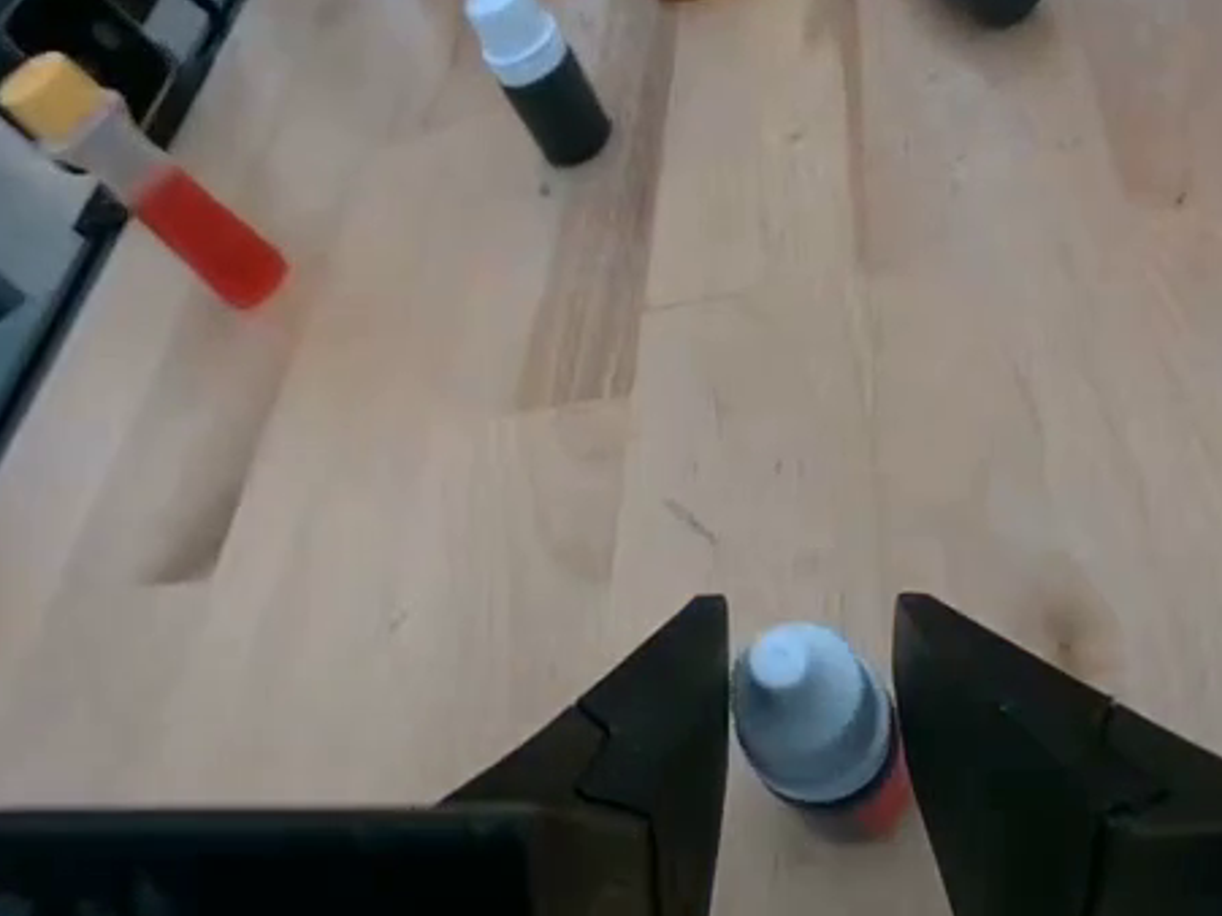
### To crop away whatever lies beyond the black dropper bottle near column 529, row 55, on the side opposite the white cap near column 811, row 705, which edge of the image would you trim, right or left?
left

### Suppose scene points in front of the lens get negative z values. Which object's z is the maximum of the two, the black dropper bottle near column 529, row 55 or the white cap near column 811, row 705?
the white cap

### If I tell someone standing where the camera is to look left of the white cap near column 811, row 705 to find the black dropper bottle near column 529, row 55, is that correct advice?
yes

